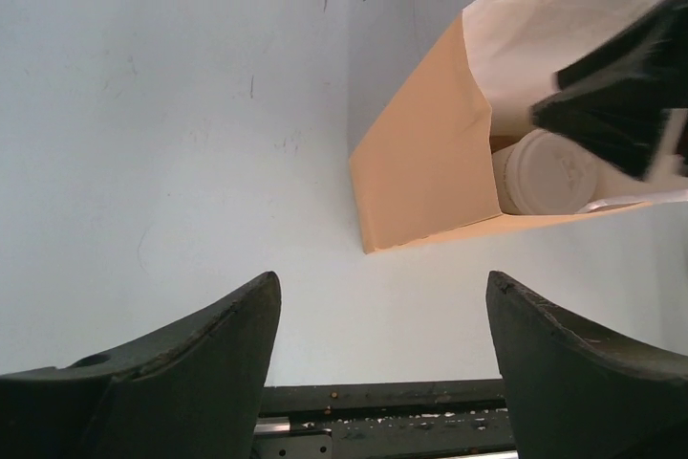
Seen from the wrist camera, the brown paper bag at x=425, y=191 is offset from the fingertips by 0.030 metres right.
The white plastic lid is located 0.282 metres from the end effector's fingertips.
